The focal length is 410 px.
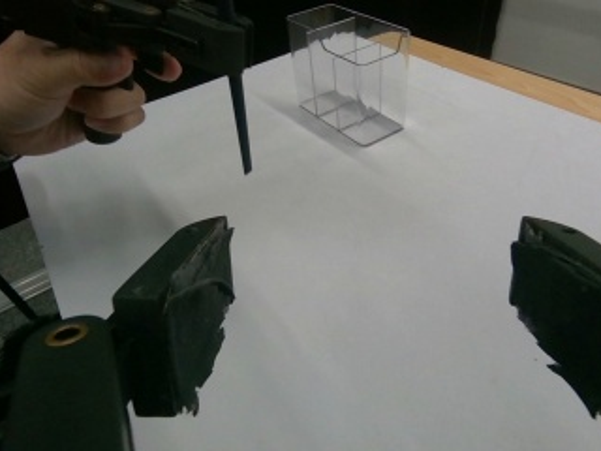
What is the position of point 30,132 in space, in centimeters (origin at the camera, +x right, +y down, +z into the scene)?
(-16.6, -5.8, 26.6)

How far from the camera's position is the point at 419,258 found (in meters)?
0.29

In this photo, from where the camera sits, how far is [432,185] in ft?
1.16

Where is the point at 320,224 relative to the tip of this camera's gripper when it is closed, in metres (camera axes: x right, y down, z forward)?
(-0.001, -0.007, 0.224)

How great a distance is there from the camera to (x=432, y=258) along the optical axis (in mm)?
293

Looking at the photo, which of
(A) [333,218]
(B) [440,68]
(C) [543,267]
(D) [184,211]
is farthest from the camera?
(B) [440,68]

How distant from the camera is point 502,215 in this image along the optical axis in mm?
315

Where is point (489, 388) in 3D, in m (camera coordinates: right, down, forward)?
(0.106, 0.091, 0.221)

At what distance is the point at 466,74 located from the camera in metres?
0.55

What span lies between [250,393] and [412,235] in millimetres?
164

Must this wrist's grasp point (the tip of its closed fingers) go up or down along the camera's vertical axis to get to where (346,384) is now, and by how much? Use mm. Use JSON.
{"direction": "down", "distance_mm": 86}

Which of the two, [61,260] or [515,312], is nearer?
[515,312]

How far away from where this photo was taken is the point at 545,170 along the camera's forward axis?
1.140 feet

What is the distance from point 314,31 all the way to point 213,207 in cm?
19.2

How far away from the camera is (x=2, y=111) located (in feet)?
0.81

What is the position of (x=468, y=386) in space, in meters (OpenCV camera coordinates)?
(0.095, 0.091, 0.223)

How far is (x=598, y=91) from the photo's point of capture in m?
1.51

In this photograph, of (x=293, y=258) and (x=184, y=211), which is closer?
(x=293, y=258)

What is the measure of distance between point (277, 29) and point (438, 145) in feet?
2.02

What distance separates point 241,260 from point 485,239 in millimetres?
187

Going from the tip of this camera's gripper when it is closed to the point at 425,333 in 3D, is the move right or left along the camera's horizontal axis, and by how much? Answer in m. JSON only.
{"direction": "right", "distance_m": 0.061}

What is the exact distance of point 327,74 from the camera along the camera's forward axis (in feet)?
1.31

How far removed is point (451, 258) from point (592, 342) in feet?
0.76

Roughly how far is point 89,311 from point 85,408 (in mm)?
280

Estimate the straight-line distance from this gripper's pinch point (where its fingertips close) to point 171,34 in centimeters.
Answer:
15.5

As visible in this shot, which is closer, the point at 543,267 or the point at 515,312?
the point at 543,267

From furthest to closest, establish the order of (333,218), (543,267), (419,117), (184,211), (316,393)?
(419,117) > (184,211) > (333,218) > (316,393) > (543,267)
